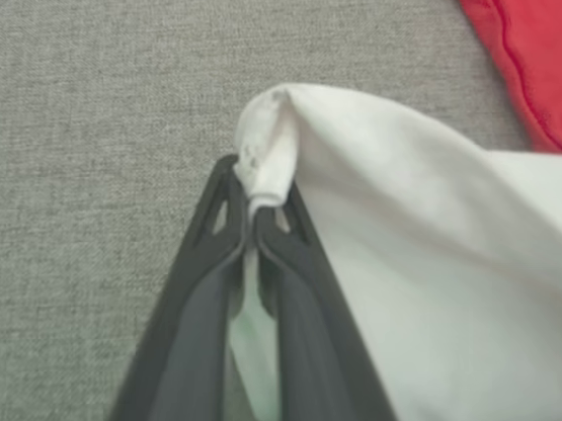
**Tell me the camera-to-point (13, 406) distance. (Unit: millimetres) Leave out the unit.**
101

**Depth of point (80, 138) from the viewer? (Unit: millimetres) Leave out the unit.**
128

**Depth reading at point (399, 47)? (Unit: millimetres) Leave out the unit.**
150

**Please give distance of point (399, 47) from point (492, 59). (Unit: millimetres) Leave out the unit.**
27

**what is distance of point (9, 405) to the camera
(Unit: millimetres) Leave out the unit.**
101

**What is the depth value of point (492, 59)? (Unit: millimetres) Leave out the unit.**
148

